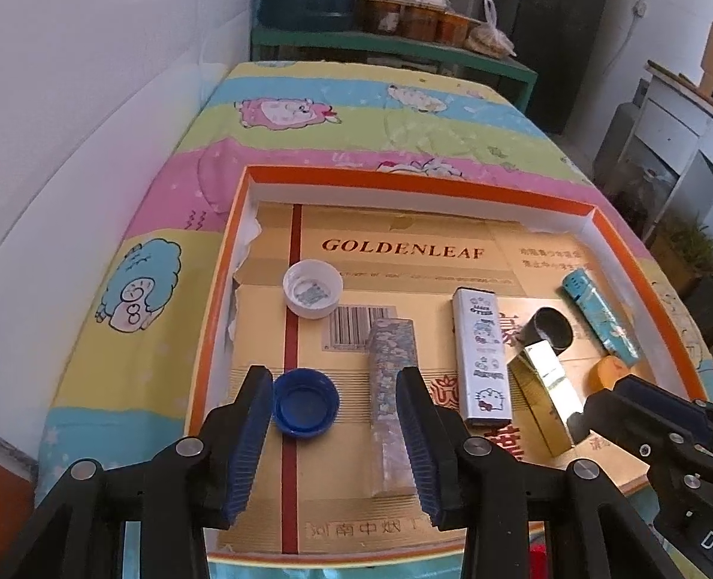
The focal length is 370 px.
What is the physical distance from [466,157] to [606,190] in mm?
1410

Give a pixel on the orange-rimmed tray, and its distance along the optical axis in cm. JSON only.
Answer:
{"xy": [422, 182], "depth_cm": 25.7}

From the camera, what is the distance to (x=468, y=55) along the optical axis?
0.831 m

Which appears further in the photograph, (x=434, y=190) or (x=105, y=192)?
(x=434, y=190)

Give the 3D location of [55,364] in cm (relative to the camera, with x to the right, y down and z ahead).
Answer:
(-15.8, 4.1, 14.4)

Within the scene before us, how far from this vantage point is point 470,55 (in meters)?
0.831

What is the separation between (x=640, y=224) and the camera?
1172 mm

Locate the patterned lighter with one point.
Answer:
[390, 409]

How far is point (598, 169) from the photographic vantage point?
150.5cm

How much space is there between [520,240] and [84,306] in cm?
31.4

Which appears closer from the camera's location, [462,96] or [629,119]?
[462,96]

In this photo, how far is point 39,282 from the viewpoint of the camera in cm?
13.3

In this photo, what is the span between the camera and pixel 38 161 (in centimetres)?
12.2

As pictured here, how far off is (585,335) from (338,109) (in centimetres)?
36.2

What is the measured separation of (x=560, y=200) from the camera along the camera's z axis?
27.5cm

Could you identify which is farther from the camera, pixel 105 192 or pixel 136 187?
pixel 136 187

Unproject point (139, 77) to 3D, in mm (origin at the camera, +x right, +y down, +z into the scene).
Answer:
(-170, -169, 221)

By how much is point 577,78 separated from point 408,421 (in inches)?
95.94

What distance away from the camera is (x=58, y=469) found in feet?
0.378
